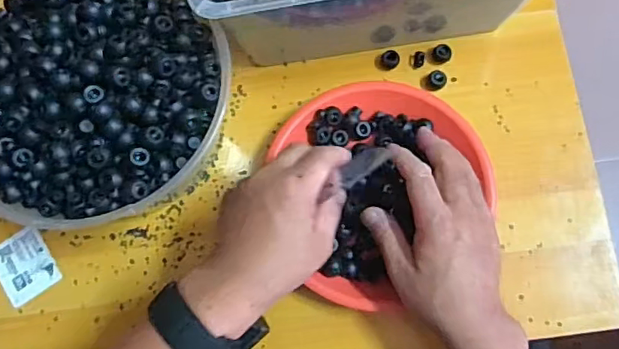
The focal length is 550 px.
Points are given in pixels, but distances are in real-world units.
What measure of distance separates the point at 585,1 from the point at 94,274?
1.034 m

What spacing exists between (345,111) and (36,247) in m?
0.304

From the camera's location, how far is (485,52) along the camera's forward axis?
0.518m

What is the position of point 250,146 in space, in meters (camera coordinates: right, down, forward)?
(-0.055, -0.026, 0.510)

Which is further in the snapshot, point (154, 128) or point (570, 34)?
point (570, 34)

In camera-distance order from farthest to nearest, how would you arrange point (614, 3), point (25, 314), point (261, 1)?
point (614, 3)
point (25, 314)
point (261, 1)

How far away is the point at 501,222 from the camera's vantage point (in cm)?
48.5

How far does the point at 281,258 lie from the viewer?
37.5cm

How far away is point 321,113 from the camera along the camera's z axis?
0.485 m

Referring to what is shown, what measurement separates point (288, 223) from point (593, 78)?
96.1 centimetres

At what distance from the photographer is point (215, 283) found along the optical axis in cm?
36.6

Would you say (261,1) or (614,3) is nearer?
(261,1)

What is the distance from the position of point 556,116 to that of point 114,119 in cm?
38.4

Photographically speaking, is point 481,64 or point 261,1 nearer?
point 261,1

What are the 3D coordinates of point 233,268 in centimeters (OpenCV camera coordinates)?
(-5.1, 6.3, 36.9)

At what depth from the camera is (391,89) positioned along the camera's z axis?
0.490 m

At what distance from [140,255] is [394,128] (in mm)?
253

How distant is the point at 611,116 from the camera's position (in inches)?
42.84

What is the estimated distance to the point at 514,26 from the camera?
0.522 meters

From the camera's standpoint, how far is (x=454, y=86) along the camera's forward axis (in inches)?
20.17

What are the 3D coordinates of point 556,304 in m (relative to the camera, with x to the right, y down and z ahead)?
(0.211, 0.112, 0.465)

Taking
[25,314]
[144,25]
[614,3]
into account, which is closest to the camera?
[144,25]

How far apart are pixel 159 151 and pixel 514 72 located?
33.1cm
